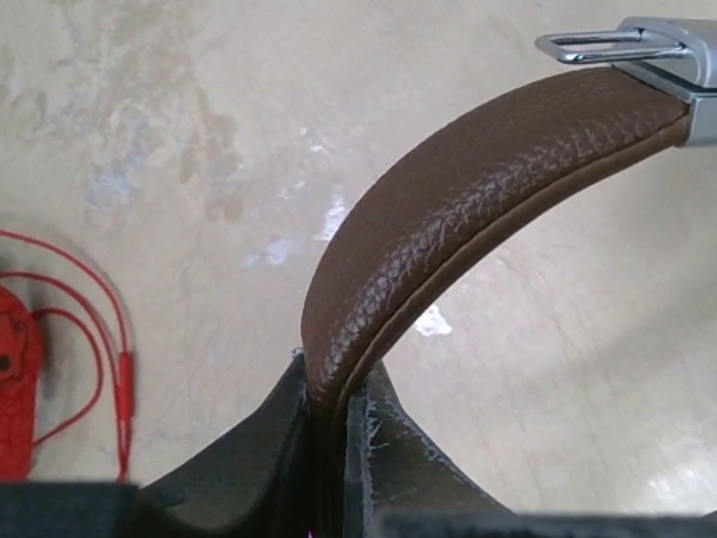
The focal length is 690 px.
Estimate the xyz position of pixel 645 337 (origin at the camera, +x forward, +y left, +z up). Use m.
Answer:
(0.293, -0.124, -0.029)

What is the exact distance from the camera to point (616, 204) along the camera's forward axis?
0.956 ft

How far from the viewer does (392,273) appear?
105 mm

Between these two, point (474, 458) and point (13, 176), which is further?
point (13, 176)

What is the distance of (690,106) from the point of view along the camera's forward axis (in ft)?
0.330

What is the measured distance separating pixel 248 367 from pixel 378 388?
27.4 cm

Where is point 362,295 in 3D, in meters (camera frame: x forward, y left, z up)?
(0.107, -0.001, -0.004)

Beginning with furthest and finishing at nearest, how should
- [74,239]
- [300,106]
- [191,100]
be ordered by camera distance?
1. [74,239]
2. [191,100]
3. [300,106]

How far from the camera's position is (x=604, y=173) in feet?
0.337

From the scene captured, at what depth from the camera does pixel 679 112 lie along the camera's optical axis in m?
0.101

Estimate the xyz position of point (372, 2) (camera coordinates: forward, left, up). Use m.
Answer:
(0.328, -0.007, 0.129)

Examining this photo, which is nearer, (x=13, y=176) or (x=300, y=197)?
(x=300, y=197)

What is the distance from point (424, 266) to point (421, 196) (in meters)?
0.012

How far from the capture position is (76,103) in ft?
1.367

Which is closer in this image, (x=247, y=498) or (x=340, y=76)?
(x=247, y=498)

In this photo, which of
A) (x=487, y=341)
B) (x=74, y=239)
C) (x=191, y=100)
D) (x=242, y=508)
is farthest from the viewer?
(x=74, y=239)

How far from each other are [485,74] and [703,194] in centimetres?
10.7

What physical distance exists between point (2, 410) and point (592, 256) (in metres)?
0.336

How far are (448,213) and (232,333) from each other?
0.975 feet

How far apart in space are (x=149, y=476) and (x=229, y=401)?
0.081 metres

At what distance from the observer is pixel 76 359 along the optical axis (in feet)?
1.440

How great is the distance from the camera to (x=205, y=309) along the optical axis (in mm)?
392

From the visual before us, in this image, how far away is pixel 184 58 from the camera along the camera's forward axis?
37.9cm
